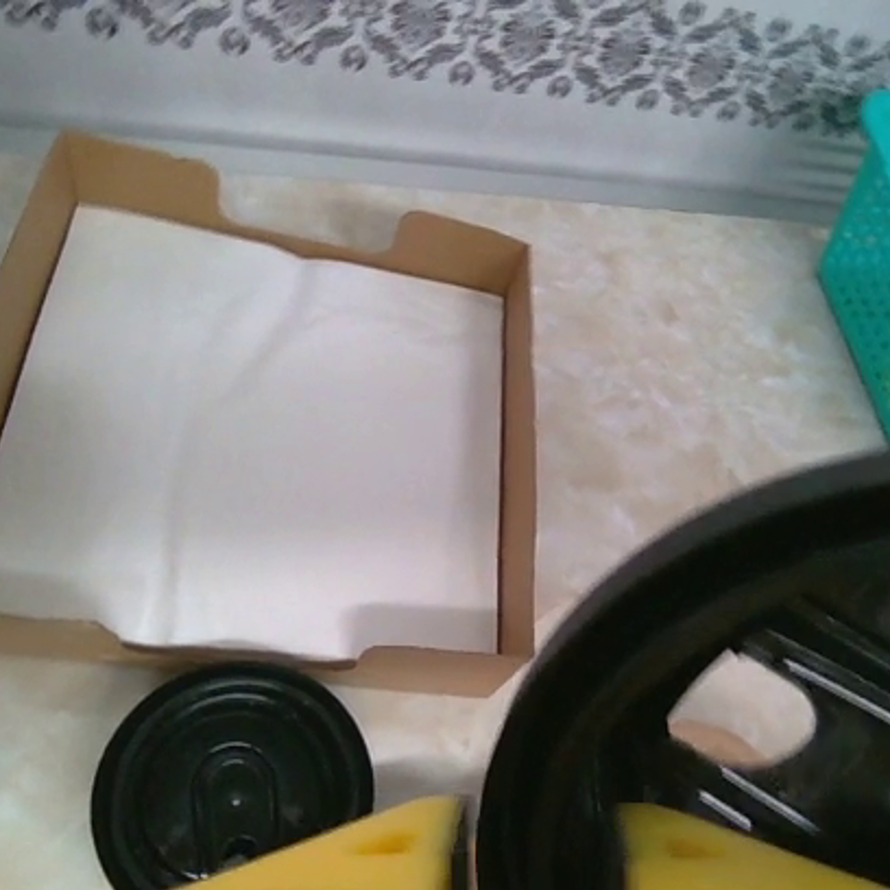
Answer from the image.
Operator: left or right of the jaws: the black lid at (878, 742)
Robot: right
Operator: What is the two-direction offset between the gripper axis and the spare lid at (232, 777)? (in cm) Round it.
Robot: left 11; down 14
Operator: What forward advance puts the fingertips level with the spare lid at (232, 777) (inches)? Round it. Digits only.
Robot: 6
